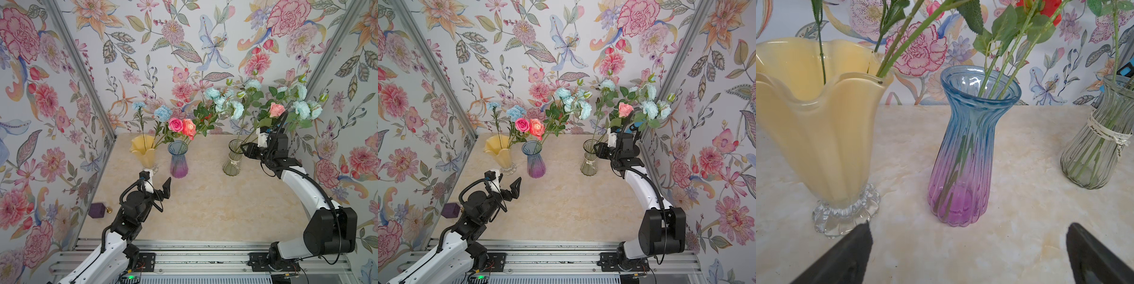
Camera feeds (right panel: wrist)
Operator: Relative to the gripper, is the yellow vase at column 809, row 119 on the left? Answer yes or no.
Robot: yes
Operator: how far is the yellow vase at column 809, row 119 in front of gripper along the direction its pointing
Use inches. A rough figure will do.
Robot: 3
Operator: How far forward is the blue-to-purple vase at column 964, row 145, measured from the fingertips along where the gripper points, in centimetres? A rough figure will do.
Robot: 16
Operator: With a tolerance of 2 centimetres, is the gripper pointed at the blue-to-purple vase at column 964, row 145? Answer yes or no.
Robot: no
